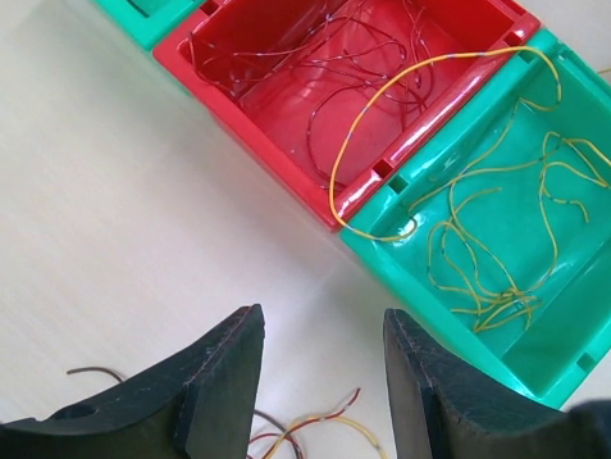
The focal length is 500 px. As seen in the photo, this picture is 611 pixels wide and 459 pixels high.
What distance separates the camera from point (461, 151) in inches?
9.84

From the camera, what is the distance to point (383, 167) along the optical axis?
0.219m

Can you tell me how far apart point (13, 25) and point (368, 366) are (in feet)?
0.984

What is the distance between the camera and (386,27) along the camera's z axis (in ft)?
1.037

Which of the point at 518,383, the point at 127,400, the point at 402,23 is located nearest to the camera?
the point at 127,400

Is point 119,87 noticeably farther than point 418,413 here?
Yes

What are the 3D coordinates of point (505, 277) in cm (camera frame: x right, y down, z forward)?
(11.6, 2.8, 28.1)

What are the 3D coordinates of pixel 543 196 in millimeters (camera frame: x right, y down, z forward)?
(142, -20, 290)

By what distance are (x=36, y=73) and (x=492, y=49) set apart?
0.266m

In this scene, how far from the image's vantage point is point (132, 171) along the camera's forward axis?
1.006 feet

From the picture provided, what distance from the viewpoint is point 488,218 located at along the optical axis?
289 millimetres

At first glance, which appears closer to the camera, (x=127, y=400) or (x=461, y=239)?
(x=127, y=400)

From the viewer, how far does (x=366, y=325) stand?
282mm

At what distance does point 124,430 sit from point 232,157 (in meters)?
0.255

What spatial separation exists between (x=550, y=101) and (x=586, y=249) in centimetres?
8.9

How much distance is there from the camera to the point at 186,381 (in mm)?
90

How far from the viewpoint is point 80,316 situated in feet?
0.951

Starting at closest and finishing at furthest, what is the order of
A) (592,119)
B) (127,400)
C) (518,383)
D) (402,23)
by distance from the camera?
(127,400)
(518,383)
(592,119)
(402,23)

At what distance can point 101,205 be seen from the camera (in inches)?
11.93

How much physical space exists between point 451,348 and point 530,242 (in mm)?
112

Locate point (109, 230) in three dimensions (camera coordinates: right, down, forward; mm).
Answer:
(-113, 1, 300)

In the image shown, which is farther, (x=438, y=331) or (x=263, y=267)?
(x=263, y=267)

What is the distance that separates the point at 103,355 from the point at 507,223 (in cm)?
24.4
